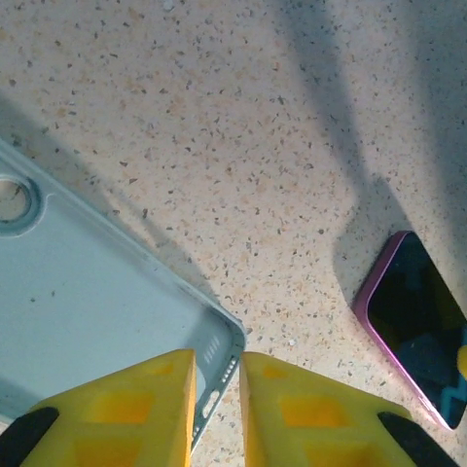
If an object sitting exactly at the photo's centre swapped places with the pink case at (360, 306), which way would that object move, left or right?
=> Right
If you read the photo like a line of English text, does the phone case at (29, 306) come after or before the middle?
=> Before
